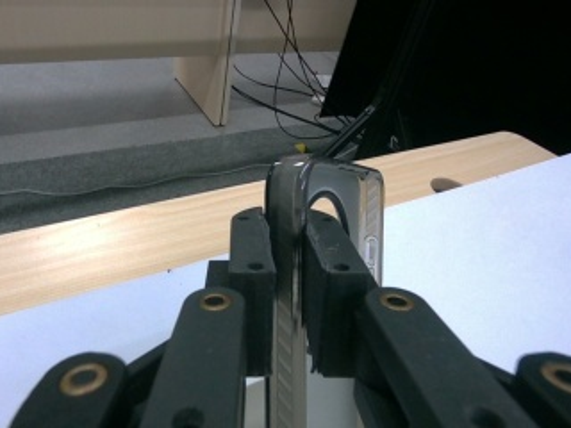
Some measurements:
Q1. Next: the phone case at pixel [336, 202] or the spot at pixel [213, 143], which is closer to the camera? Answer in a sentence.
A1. The phone case at pixel [336, 202] is closest.

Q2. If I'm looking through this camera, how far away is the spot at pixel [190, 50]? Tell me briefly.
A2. 1.46 metres, roughly.

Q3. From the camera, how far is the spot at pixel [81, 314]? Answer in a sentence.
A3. The depth is 0.24 metres.

